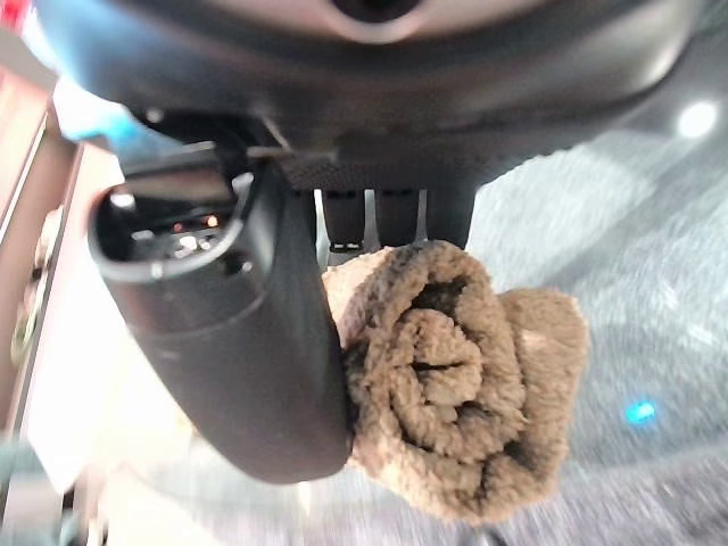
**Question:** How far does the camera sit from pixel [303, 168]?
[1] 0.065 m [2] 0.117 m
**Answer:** [1] 0.065 m

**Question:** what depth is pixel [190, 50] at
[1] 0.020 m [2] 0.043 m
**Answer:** [2] 0.043 m

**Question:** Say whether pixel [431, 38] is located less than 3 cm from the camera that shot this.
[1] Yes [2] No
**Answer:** [2] No

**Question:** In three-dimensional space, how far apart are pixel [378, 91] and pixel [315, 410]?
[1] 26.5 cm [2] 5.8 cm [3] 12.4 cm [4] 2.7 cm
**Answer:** [2] 5.8 cm

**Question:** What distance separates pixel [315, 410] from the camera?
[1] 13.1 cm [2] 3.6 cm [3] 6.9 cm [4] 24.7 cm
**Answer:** [3] 6.9 cm

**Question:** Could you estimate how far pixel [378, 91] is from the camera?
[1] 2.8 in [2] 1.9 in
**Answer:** [2] 1.9 in

